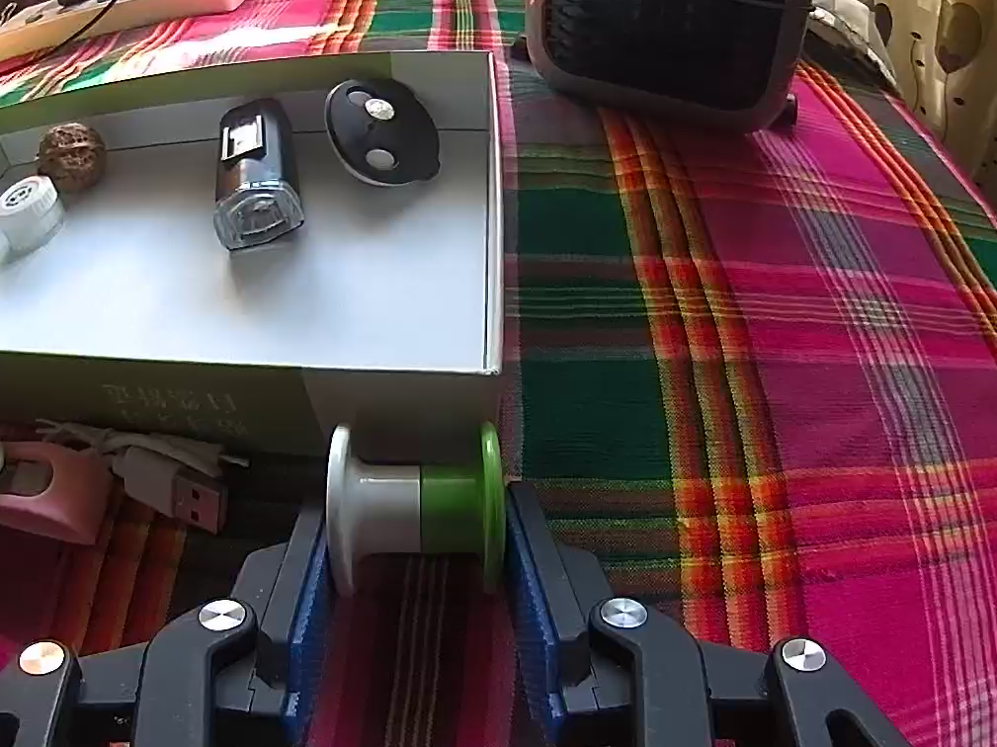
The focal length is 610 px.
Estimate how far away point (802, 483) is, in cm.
12.6
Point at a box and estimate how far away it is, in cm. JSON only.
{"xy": [367, 318], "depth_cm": 16.8}
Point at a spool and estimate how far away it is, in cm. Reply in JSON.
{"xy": [377, 505], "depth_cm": 10.3}
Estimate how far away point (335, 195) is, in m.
0.205
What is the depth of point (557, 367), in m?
0.155
